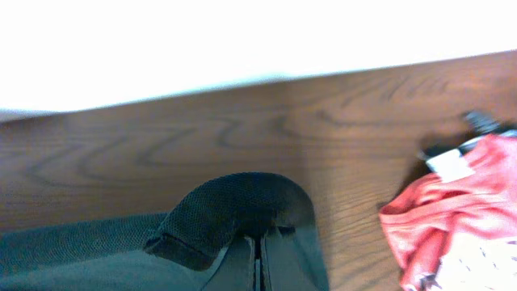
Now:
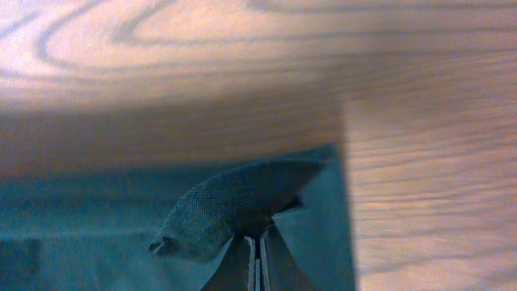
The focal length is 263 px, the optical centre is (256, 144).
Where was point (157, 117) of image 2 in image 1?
[164, 209]
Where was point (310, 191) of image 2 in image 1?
hidden
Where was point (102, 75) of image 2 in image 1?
[126, 184]
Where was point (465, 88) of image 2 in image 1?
[322, 186]
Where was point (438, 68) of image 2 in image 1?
[309, 176]
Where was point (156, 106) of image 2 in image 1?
[163, 202]
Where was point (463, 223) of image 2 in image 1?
[329, 253]
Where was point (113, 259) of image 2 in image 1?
out of view
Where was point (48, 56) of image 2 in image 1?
[88, 173]
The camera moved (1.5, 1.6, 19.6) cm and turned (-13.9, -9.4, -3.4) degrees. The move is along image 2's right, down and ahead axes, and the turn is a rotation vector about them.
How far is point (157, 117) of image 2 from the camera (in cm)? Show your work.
Same point in image 1: (164, 209)
Lens distortion: small
Without the rotation = (164, 209) rotated by (13.9, 9.4, 3.4) degrees = (211, 139)
Disparity in x = 211 − 157 = 54 px
Pixels from centre = 211 − 256 = -45 px
Depth = (focal length × move right − pixels from centre × move ahead) / disparity = (263 × 1.5 − (-45) × 19.6) / 54 = (394.5 − (-882)) / 54 = 1276.5 / 54 = 23.6 cm
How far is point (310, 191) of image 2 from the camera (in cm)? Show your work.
Same point in image 1: hidden, so can't triangulate
Depth ≈ 20.4 cm
